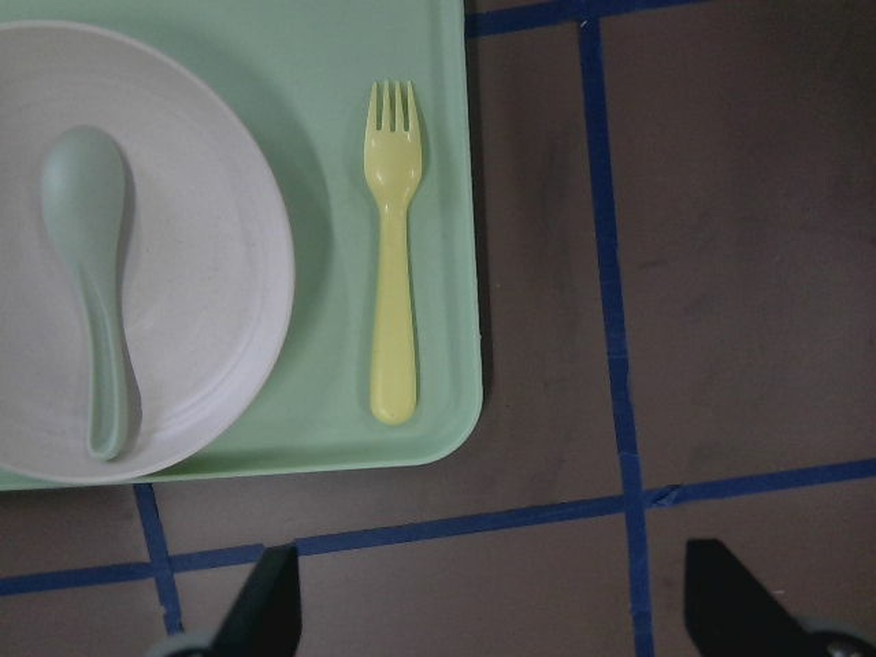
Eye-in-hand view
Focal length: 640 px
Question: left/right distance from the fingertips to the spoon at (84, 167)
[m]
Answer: 0.173 meters left, approximately.

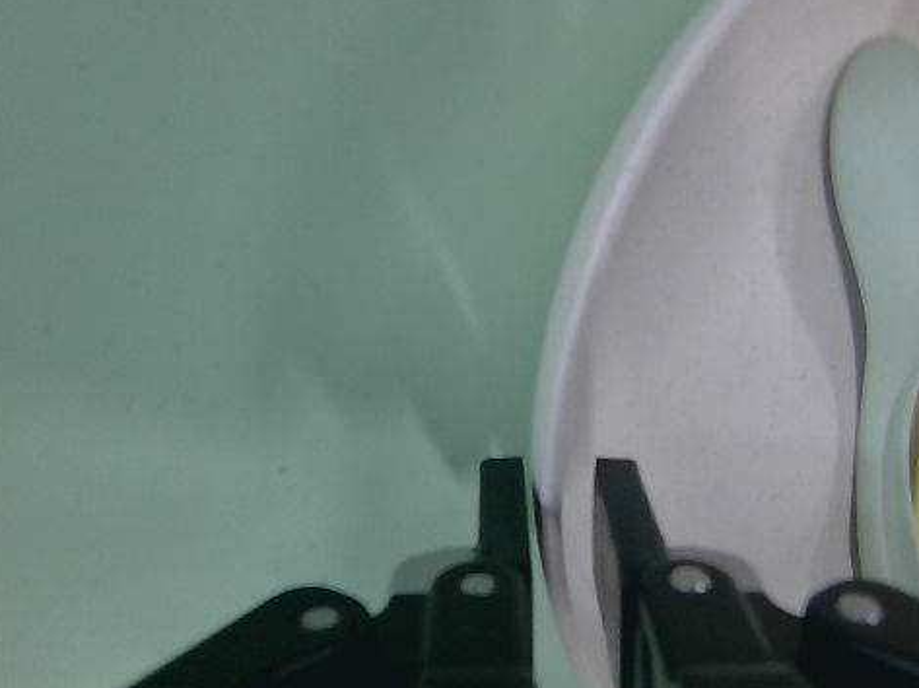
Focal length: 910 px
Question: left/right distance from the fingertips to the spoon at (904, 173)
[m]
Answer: 0.071 meters right, approximately.

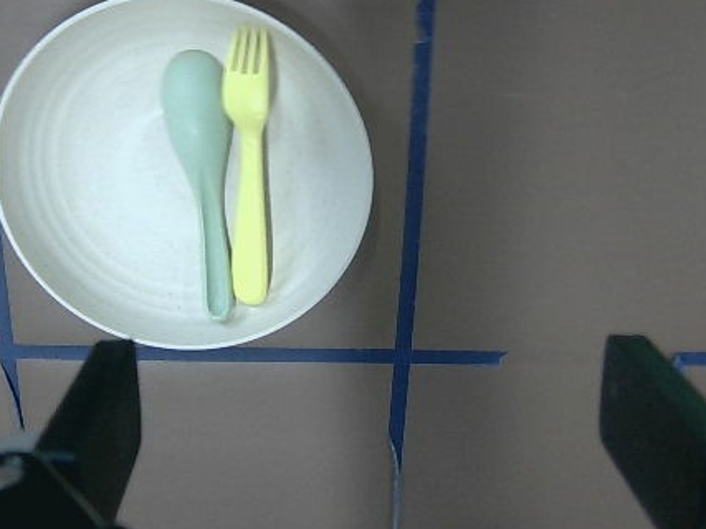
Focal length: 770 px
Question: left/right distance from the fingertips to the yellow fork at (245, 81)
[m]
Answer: 0.052 meters left, approximately.

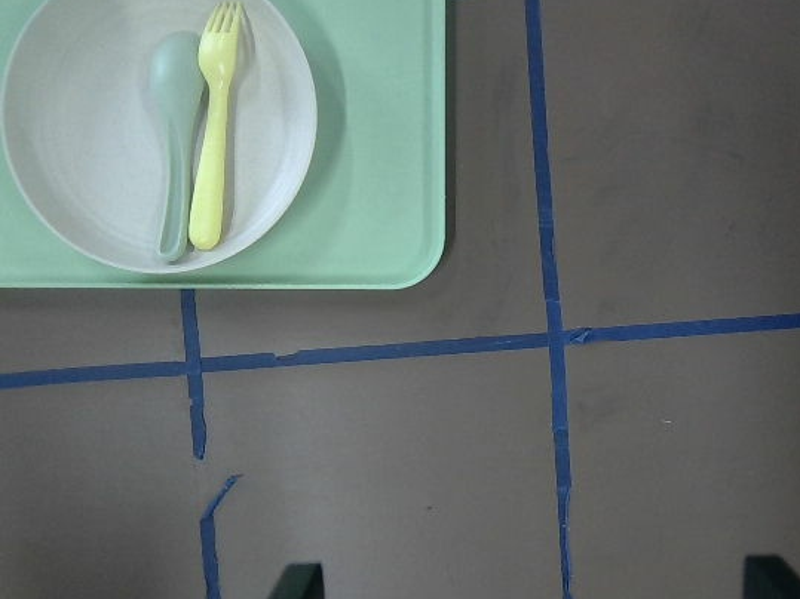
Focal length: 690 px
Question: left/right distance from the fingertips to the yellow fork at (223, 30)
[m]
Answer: 0.177 meters left, approximately.

